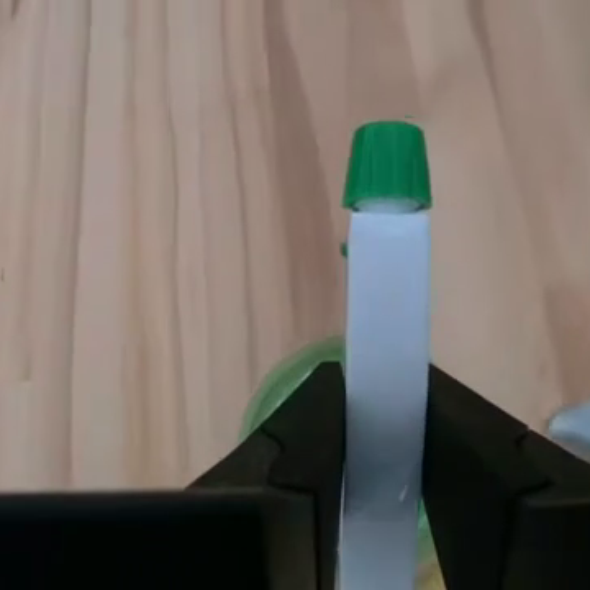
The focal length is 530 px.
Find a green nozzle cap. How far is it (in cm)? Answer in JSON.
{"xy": [389, 154], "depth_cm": 8.9}
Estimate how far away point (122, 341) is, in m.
0.281
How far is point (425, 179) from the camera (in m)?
0.090
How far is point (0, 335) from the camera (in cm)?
28.1
